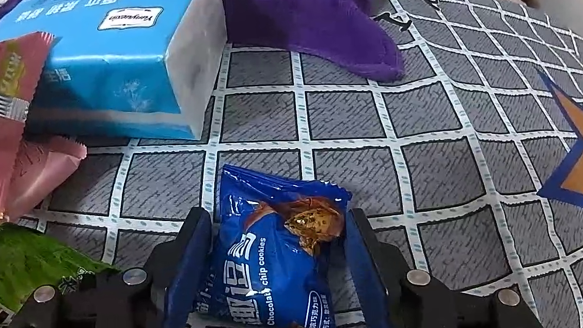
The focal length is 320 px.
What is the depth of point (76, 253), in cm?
9.6
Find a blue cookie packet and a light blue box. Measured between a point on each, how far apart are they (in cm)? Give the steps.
Blue cookie packet: at (278, 225), depth: about 10.5 cm
Light blue box: at (132, 64), depth: about 10.8 cm
Offset in the image plane: about 7.8 cm
Depth offset = 10.8 - 10.5 = 0.3 cm
Straight-line distance = sqrt(offset in the image plane^2 + depth offset^2) = sqrt(7.8^2 + 0.3^2) = 7.8 cm
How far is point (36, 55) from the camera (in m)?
0.103
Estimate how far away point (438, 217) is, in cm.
12.1
